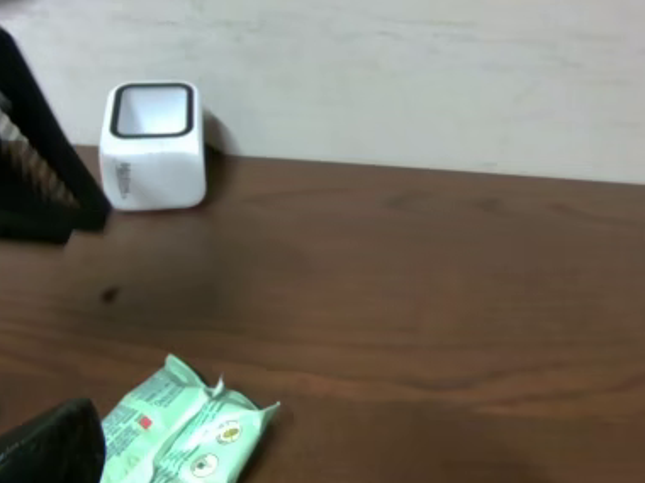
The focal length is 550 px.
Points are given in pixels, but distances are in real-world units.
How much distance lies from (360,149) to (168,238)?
23.9 centimetres

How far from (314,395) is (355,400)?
0.024m

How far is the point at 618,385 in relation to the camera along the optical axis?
0.324 metres

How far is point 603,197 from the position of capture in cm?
54.8

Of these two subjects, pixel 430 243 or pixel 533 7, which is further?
pixel 533 7

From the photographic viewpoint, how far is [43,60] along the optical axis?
614mm

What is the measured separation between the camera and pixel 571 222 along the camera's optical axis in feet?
1.645

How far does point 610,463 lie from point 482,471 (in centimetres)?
6.9

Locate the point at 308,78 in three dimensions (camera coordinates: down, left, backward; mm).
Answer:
(-171, 14, -580)

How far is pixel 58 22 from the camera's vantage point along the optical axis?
1.936ft

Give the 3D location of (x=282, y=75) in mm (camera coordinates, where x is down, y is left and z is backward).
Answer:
(-174, 40, -582)

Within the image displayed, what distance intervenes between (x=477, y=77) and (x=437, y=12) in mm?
76

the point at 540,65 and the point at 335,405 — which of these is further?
the point at 540,65

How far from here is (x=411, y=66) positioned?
21.87 inches

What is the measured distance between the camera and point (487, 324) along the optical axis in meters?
0.377

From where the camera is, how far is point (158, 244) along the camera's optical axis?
46.8cm

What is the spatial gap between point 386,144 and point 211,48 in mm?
208

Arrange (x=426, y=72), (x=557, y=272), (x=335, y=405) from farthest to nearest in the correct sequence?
(x=426, y=72) > (x=557, y=272) > (x=335, y=405)

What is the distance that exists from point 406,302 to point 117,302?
20.5cm

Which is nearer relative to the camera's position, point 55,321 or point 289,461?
point 289,461

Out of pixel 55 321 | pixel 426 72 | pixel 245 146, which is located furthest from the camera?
pixel 245 146

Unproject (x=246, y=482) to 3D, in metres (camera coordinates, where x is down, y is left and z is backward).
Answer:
(0.119, 0.036, -0.275)

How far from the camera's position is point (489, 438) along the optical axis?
294 mm
